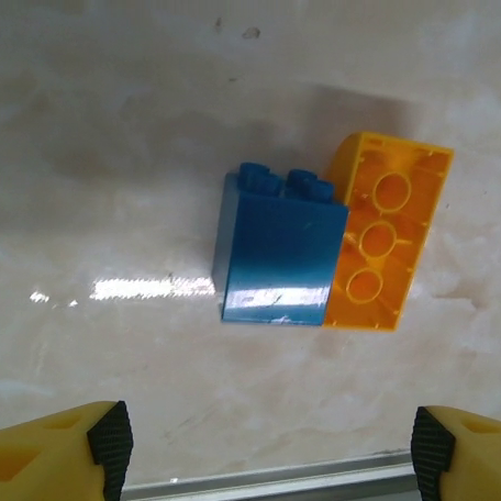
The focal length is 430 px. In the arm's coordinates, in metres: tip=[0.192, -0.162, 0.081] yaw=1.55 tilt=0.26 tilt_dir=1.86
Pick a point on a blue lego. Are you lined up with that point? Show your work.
Blue lego: pixel (281, 258)
Where the gripper would land: (226, 298)
Offset right in the image ≈ 0.012 m
Offset up in the image ≈ 0.023 m
Image right, in the arm's axes = (cos(yaw), sin(yaw)) = (cos(1.55), sin(1.55)) = (0.021, 1.000)
Image up, in the arm's axes = (-sin(yaw), cos(yaw)) = (-1.000, 0.021)
Move = offset right × image right + offset up × image up = 0.012 × (0.021, 1.000) + 0.023 × (-1.000, 0.021) = (-0.023, 0.012) m
Goal = tip + move = (0.192, -0.162) + (-0.023, 0.012) = (0.169, -0.150) m
Length of the move = √((-0.023)² + 0.012²) = 0.026 m
Lined up (within 0.02 m)? 0.026 ≥ 0.02, so no
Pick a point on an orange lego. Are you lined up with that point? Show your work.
Orange lego: pixel (386, 236)
Where the gripper would land: (226, 298)
Offset right in the image ≈ 0.050 m
Offset up in the image ≈ 0.024 m
Image right, in the arm's axes = (cos(yaw), sin(yaw)) = (cos(1.55), sin(1.55)) = (0.021, 1.000)
Image up, in the arm's axes = (-sin(yaw), cos(yaw)) = (-1.000, 0.021)
Move = offset right × image right + offset up × image up = 0.050 × (0.021, 1.000) + 0.024 × (-1.000, 0.021) = (-0.023, 0.051) m
Goal = tip + move = (0.192, -0.162) + (-0.023, 0.051) = (0.169, -0.111) m
Length of the move = √((-0.023)² + 0.051²) = 0.056 m
Lined up (within 0.02 m)? 0.056 ≥ 0.02, so no
